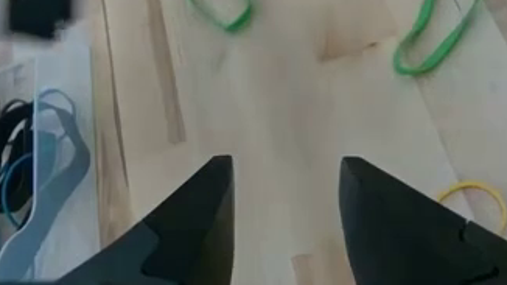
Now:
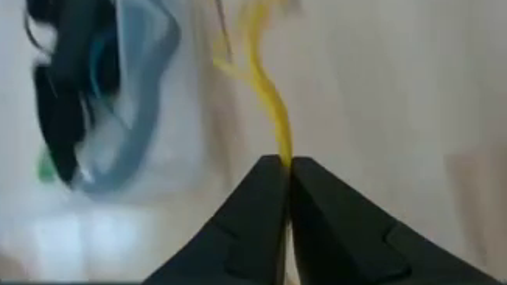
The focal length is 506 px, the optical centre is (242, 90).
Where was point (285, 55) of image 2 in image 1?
[173, 177]
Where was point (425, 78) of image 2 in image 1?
[278, 194]
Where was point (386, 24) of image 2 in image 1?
[250, 153]
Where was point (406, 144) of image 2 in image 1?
[265, 246]
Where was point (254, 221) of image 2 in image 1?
on the gripper
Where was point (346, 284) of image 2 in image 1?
on the gripper
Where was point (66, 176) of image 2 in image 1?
out of view
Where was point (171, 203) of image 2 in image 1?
out of view
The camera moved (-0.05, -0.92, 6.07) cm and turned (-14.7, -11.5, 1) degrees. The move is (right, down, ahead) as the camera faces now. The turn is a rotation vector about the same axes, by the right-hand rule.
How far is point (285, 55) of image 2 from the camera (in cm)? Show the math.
Match in image 1: (173, 177)
Lens distortion: small
Without the rotation = (173, 177) rotated by (14.7, 11.5, -1) degrees = (276, 46)
Parallax in x = 276 − 285 = -9 px, too small to triangulate
Estimated depth ≈ 23.8 cm
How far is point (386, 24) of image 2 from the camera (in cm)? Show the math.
Match in image 1: (250, 153)
Lens distortion: small
Without the rotation = (250, 153) rotated by (14.7, 11.5, -1) degrees = (354, 21)
Parallax in x = 354 − 386 = -32 px
Pixels from centre = 354 − 242 = 112 px
Depth = (focal length × move right − pixels from centre × move ahead) ÷ parallax = (506 × (-0.05) − 112 × 6.07) ÷ (-32) = (-25.3 − 679.84) ÷ (-32) = -705.14 ÷ (-32) = 22.0 cm
